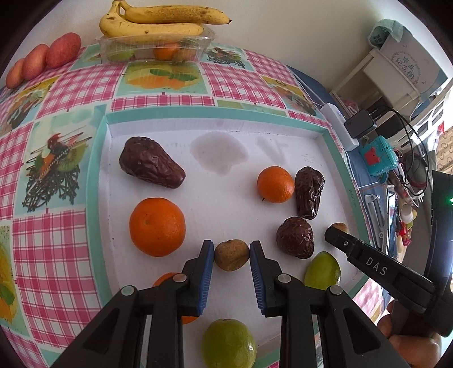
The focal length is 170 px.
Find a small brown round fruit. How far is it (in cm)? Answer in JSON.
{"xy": [231, 254], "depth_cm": 11.9}
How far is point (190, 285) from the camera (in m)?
0.07
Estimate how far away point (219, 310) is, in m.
0.12
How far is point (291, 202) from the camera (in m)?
0.18
